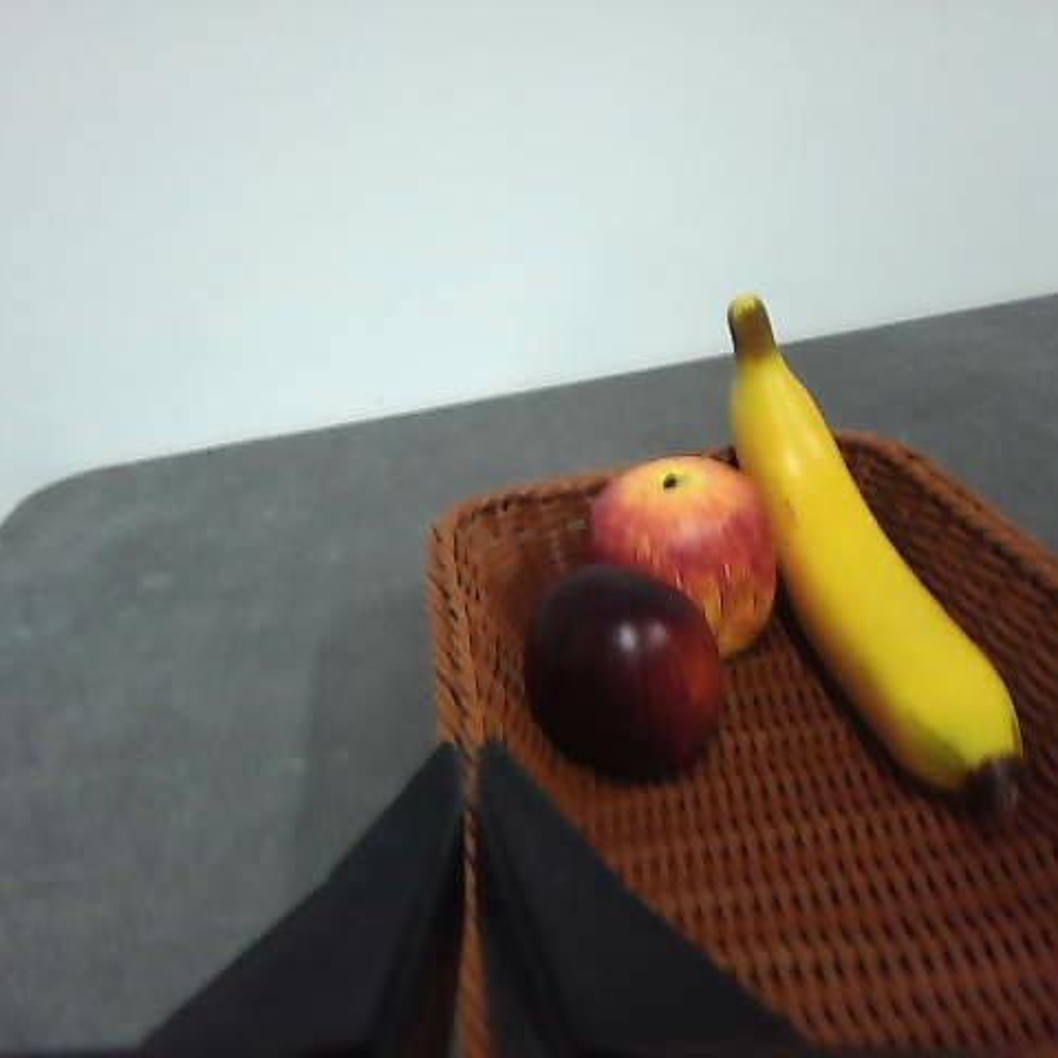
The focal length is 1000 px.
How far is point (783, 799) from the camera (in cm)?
31.0
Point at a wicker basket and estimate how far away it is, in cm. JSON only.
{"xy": [891, 920], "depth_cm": 26.4}
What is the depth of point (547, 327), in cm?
71.8
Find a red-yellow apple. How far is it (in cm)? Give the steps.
Pixel: (682, 516)
Endpoints: (619, 475), (772, 595)
Apparent size = √((772 − 619)² + (595 − 475)²) = 194 px
True size ≈ 7.0 cm
Depth = focal length × true size ÷ apparent size = 1000 × 7.0 ÷ 194 = 36.1 cm
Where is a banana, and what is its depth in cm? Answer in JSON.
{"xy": [911, 671], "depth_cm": 29.5}
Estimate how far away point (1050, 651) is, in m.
0.296
